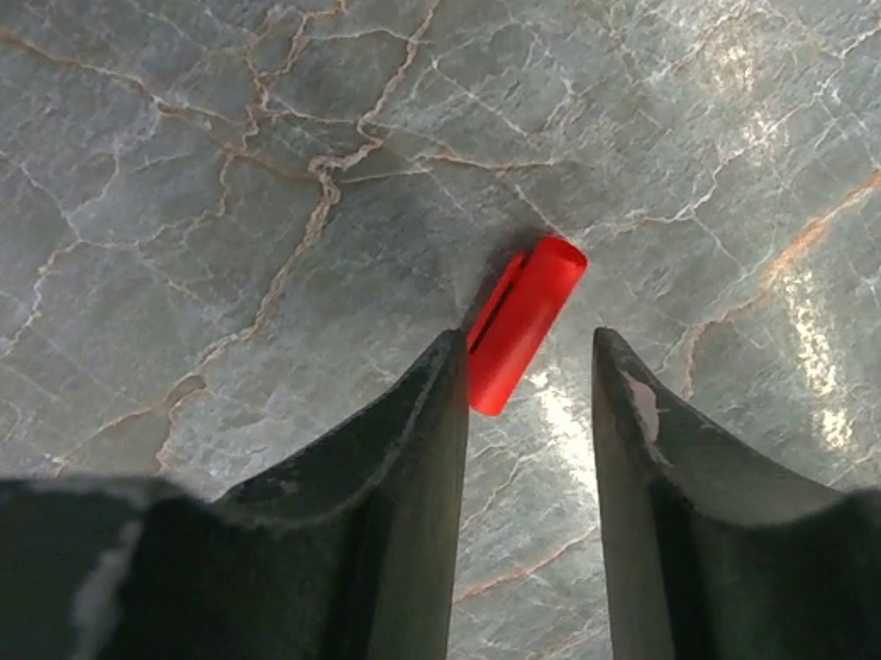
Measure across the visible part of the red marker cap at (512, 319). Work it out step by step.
True size ≈ 1.4 cm
Edges: (486, 304), (543, 338)
Size in the image = √((543 − 486)² + (338 − 304)²) = 66 px
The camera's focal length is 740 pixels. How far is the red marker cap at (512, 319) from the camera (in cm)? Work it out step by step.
Depth = focal length × true size ÷ size in the image = 740 × 1.4 ÷ 66 = 15.7 cm
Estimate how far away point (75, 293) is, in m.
0.140
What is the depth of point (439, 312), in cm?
16.0
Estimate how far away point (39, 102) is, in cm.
12.3
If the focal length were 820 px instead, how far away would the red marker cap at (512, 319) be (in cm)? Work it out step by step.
Depth = focal length × true size ÷ size in the image = 820 × 1.4 ÷ 66 = 17.4 cm
